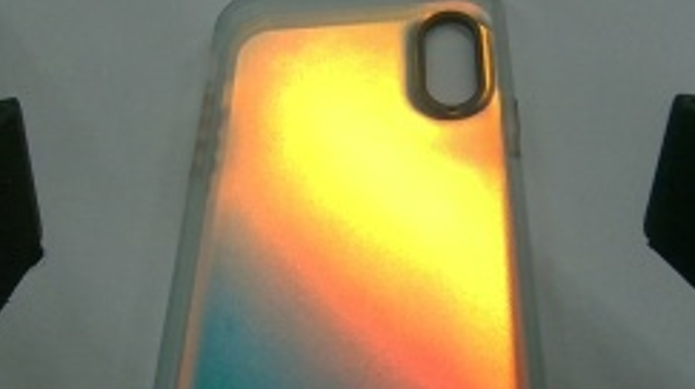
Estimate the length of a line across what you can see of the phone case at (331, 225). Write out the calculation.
Actual span: about 7.5 cm
Edges: (187, 225), (521, 225)
Apparent span = 521 - 187 = 334 px
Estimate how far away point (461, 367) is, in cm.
12.1
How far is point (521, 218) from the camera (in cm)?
13.3
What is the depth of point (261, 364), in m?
0.128
